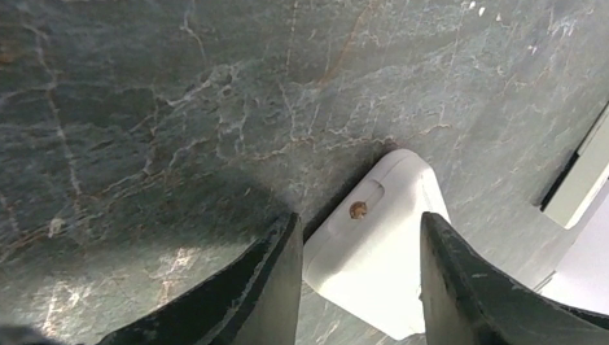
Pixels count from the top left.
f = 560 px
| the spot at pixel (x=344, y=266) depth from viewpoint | 6.1 in |
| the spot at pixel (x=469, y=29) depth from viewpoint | 6.2 in |
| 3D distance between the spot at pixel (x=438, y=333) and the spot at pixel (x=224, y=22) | 2.7 in |
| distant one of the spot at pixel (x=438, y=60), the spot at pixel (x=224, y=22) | The spot at pixel (x=438, y=60) |
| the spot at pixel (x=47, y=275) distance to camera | 4.1 in |
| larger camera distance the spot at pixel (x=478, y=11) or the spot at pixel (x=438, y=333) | The spot at pixel (x=478, y=11) |
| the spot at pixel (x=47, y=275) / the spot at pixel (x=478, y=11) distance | 4.9 in |
